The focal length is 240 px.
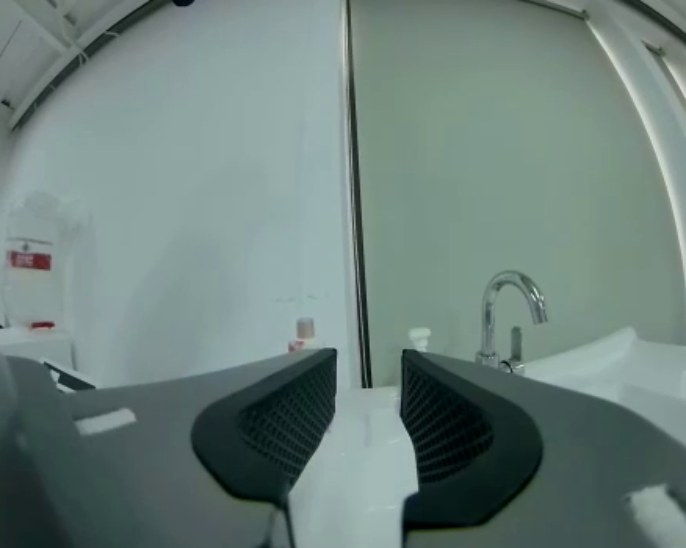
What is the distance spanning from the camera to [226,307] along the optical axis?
52.5 cm

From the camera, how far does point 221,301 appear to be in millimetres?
527

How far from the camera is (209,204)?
544 millimetres

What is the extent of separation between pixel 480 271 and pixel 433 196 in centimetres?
25.7

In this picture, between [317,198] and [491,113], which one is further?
[491,113]

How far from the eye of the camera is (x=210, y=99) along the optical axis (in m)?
0.568

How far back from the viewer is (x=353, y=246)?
62.0 cm

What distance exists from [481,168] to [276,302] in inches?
27.24

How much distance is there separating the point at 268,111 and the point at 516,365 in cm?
81.8

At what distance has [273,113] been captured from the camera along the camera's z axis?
53.1cm

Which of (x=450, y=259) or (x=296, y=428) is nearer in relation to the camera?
(x=296, y=428)

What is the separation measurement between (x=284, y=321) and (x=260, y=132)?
18.46 inches

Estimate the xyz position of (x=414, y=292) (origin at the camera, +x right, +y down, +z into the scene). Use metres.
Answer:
(0.192, 0.052, 0.626)

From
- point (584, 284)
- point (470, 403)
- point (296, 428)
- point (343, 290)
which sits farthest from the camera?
point (584, 284)

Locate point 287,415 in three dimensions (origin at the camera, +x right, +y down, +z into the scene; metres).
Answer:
(-0.022, 0.054, 0.086)

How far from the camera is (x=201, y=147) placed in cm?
56.0

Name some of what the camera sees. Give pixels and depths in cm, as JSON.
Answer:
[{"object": "chrome faucet", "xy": [487, 320], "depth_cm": 38.8}]

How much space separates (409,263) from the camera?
630 mm
